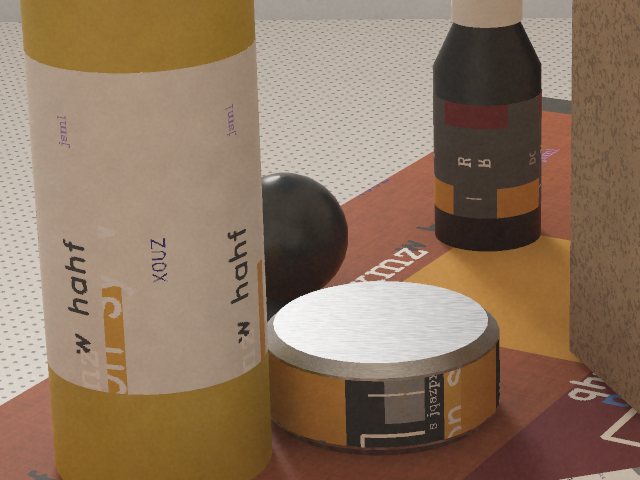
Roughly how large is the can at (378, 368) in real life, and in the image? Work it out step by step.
Physical size ≈ 8.2 cm
Endpoints: (269, 372), (499, 364)
Size in pixels = √((499 − 269)² + (372 − 364)²) = 230 px
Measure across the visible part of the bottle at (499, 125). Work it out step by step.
Physical size ≈ 4.6 cm
Endpoints: (433, 125), (541, 125)
Size in pixels = 541 − 433 = 108 px
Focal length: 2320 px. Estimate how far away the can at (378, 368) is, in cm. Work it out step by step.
Depth = focal length × physical size ÷ size in pixels = 2320 × 8.2 ÷ 230 = 82.7 cm
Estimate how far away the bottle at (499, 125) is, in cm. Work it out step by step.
Depth = focal length × physical size ÷ size in pixels = 2320 × 4.6 ÷ 108 = 98.8 cm
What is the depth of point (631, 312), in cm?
82.0
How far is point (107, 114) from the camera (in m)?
0.73
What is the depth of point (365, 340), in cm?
81.4
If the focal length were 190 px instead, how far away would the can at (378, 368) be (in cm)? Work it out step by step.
Depth = focal length × physical size ÷ size in pixels = 190 × 8.2 ÷ 230 = 6.8 cm
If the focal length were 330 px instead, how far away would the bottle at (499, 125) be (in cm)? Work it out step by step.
Depth = focal length × physical size ÷ size in pixels = 330 × 4.6 ÷ 108 = 14.1 cm
